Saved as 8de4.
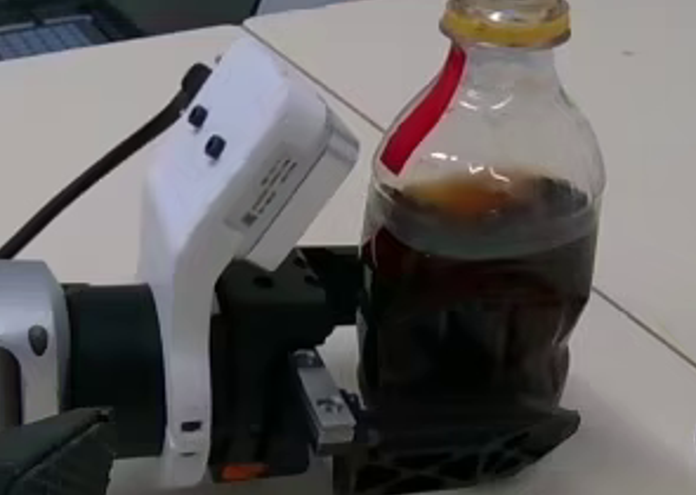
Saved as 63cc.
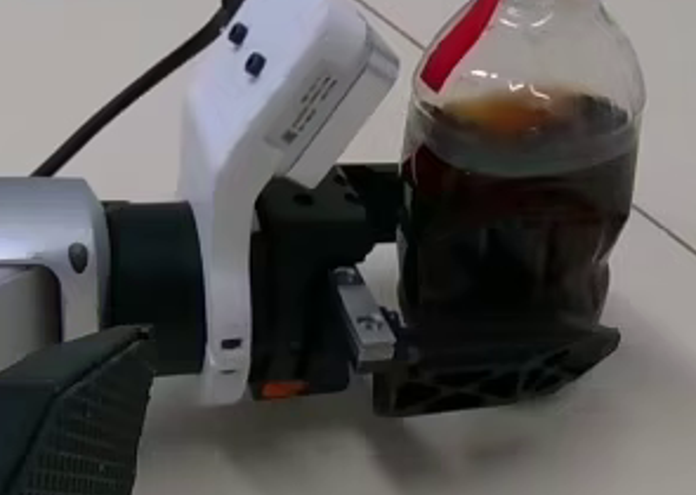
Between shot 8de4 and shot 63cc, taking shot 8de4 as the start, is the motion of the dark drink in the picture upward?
yes
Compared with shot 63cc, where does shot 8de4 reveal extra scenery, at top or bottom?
top
